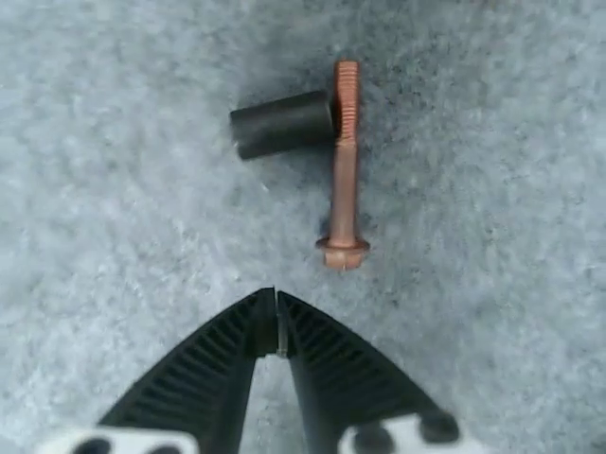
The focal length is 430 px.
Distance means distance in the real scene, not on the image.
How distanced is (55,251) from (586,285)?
0.220m

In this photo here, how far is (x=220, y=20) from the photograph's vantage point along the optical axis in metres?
0.150

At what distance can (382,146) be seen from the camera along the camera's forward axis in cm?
16.3

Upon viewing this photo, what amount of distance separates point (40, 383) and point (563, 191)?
236 millimetres

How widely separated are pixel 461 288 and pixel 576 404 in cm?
8.5

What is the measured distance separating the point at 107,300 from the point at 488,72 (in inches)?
6.86

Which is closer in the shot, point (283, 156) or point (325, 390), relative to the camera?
point (325, 390)

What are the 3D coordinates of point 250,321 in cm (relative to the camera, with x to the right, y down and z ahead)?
(-1.3, 2.4, 11.0)

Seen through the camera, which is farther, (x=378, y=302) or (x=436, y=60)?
(x=378, y=302)

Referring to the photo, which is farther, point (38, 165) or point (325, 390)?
point (38, 165)

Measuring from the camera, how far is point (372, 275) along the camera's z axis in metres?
0.178

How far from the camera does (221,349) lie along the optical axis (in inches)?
3.87

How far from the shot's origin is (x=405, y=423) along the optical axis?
75 millimetres

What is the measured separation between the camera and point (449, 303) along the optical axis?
0.599ft

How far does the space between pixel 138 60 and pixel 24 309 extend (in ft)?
0.375

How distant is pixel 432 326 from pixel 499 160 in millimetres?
75

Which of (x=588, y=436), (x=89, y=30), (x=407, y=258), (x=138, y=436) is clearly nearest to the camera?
(x=138, y=436)

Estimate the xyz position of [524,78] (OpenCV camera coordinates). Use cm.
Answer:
(8.1, -5.5, 15.7)

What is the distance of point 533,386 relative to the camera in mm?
196

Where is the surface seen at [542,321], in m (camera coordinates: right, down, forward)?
(0.104, 0.041, 0.186)

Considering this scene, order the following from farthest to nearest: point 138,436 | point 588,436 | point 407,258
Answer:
point 588,436, point 407,258, point 138,436

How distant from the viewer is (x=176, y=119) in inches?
6.26

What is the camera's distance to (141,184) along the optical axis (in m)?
0.166
